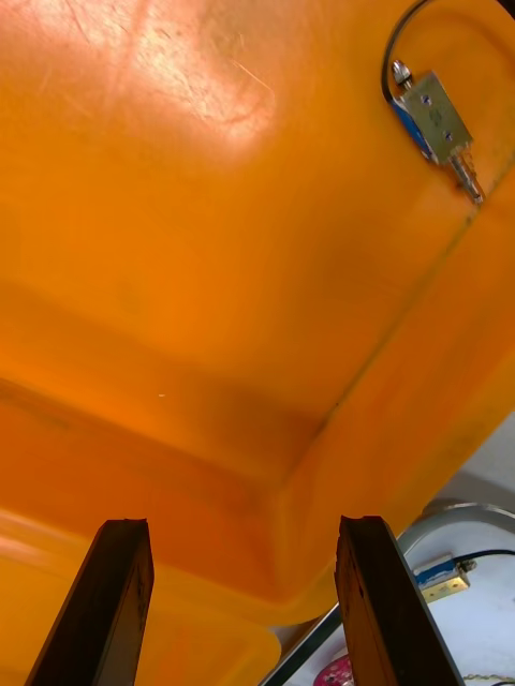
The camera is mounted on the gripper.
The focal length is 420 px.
camera-to-spot at pixel <224, 118> distance - 16.5 centimetres
foreground pick, the spot at pixel <464, 520> vs the spot at pixel <423, 377> - The spot at pixel <423, 377>
the spot at pixel <210, 38> depth - 15.4 centimetres
camera proximity the spot at pixel <203, 664> vs the spot at pixel <468, 349> - The spot at pixel <468, 349>
lens-to-spot at pixel <104, 133> distance - 16.7 centimetres
distance between the spot at pixel <203, 664> and the spot at pixel <210, 38> - 30.7 centimetres
